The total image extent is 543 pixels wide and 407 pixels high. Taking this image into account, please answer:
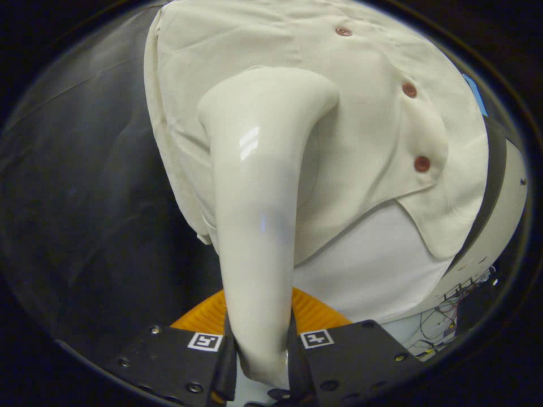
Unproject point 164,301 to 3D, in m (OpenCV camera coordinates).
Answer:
(-0.234, 0.246, 0.305)

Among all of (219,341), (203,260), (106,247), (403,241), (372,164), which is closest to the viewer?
(219,341)

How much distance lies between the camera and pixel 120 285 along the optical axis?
0.235 metres

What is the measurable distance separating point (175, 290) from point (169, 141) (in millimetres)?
350

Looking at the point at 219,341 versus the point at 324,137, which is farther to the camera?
the point at 324,137

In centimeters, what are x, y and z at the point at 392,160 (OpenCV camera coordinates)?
(10.0, -4.2, 12.6)

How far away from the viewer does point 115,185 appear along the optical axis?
231 millimetres

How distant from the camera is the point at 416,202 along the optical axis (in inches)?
5.24

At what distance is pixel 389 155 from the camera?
0.125 meters

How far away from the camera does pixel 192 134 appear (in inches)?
5.64

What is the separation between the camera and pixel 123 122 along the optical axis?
0.217 m

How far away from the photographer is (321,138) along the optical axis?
0.134 metres

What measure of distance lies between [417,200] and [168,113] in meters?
0.253

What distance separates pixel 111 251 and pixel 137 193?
0.134 metres

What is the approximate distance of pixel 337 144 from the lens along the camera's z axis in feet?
0.437

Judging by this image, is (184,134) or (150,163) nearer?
(184,134)

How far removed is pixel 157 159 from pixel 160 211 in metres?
0.109

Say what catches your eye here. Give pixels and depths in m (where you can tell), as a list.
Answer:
- cream shirt (366, 129): 0.121 m
- white garment steamer (258, 187)
- dark band (495, 187)
